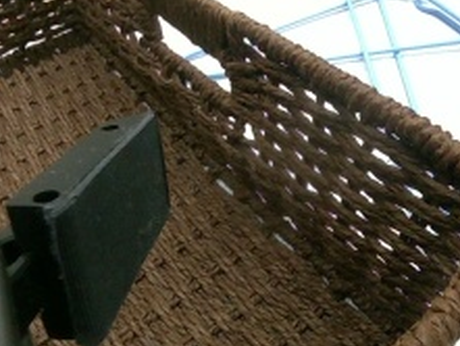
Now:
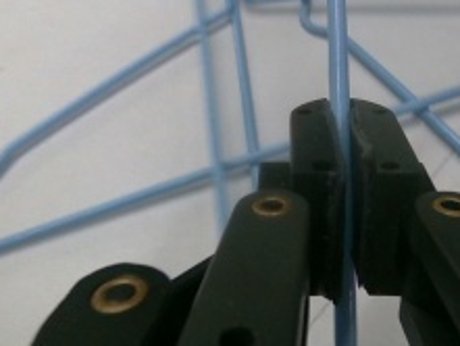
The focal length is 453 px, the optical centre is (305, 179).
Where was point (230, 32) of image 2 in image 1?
[376, 4]
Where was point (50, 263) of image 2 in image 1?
hidden
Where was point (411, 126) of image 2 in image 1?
out of view
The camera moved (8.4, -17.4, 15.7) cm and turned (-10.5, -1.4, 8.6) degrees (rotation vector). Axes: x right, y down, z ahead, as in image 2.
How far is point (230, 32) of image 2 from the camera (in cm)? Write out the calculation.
In image 1: (376, 4)
Lens distortion: small
With the camera's turn undone = (376, 4) rotated by (10.5, 1.4, -8.6) degrees = (358, -111)
Shift in y = -111 - 32 = -143 px
Pixels from centre = -111 - 179 = -290 px
Depth = (focal length * move down - pixels from centre * move ahead) / shift = (453 * (-17.4) - (-290) * 15.7) / (-143) = (-7882.2 - (-4553)) / (-143) = -3329.2 / (-143) = 23.3 cm
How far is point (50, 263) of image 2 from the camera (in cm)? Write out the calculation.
In image 1: hidden, so can't triangulate
Depth by eye: about 17.8 cm
